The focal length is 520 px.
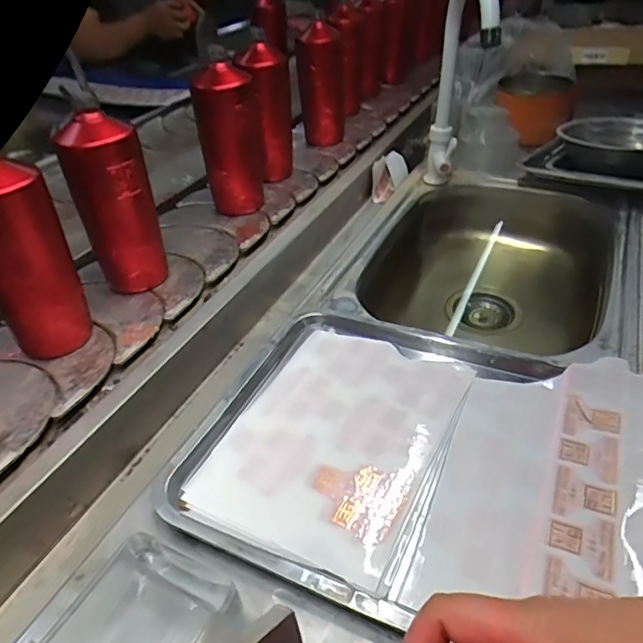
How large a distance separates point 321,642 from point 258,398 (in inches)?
8.56

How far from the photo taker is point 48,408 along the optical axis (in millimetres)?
476

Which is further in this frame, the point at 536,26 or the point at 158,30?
the point at 158,30

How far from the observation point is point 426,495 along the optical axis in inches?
16.36

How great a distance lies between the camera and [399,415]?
1.580ft

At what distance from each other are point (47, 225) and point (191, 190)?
0.36m

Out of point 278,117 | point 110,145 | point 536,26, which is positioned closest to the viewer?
point 110,145

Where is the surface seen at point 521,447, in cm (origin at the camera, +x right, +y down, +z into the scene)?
(17.1, 10.8, 44.8)

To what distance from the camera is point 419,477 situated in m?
0.43

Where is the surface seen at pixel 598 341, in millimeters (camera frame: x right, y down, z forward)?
(288, 20, 544)

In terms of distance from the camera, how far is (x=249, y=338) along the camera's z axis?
0.64m

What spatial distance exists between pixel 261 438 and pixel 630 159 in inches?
26.65

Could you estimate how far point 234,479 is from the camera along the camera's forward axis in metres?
0.43

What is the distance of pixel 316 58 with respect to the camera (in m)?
0.88

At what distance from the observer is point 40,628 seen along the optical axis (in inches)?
14.03

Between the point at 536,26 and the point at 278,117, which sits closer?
the point at 278,117

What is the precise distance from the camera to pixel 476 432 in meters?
0.46

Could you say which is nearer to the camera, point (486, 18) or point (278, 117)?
point (486, 18)

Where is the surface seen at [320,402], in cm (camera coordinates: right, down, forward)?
(-0.1, 7.7, 49.6)

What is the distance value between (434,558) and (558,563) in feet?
0.28

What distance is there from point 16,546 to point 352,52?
97.4 cm

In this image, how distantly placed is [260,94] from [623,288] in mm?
552

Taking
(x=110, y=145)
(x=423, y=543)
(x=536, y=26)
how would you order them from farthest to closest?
(x=536, y=26) → (x=110, y=145) → (x=423, y=543)
